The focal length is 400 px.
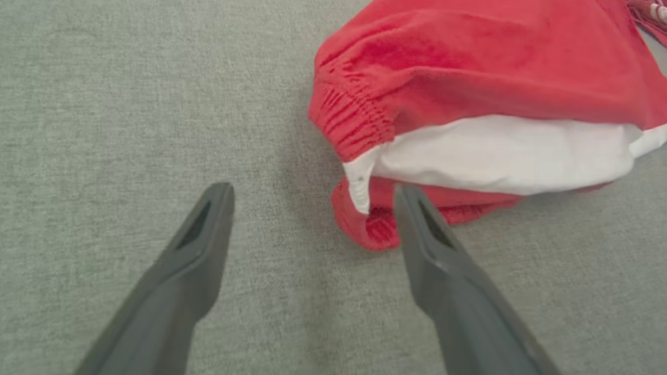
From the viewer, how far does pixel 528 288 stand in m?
0.177

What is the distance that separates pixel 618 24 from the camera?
286 mm

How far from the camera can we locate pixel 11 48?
0.164 m

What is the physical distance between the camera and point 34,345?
0.108 metres

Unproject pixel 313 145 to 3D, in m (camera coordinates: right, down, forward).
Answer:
(-0.009, -0.020, 0.182)

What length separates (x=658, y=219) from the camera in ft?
0.759

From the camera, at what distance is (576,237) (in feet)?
0.667

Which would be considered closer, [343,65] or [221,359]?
[221,359]

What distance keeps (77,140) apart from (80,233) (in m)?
0.042

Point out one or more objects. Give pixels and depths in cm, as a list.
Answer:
- garment [496, 61]: 19.4 cm

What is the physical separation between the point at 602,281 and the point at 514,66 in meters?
0.111

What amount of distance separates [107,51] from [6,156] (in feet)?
0.234

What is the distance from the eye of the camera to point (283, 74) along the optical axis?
206mm

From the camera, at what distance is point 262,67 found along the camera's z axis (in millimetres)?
204

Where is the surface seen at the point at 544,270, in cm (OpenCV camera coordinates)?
(9.5, 3.8, 18.6)

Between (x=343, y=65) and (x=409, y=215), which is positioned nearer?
(x=409, y=215)

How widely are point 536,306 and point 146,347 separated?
16.2cm

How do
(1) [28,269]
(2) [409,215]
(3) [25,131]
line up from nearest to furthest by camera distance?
(2) [409,215]
(1) [28,269]
(3) [25,131]
